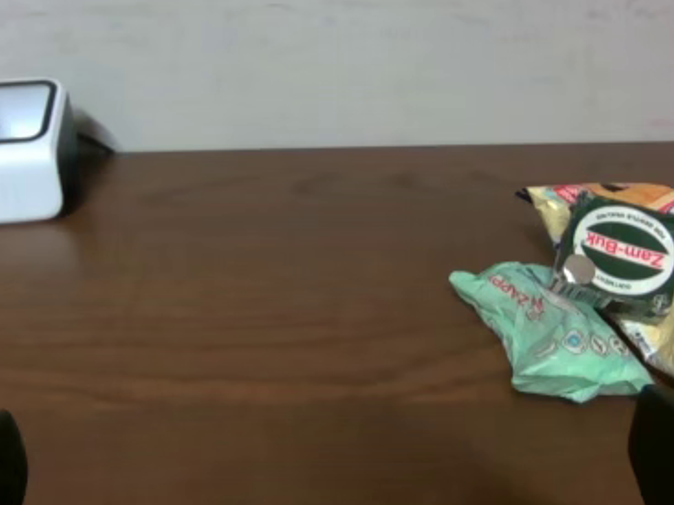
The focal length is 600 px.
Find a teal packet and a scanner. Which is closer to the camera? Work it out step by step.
Teal packet: pixel (550, 332), depth: about 32.5 cm
Scanner: pixel (8, 152), depth: about 46.9 cm
Compare the depths: 32.5 < 46.9
Closer to the camera: teal packet
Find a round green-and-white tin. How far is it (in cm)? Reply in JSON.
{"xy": [623, 253], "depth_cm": 34.1}
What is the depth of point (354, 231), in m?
0.48
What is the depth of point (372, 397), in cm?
32.6
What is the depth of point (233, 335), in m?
0.37
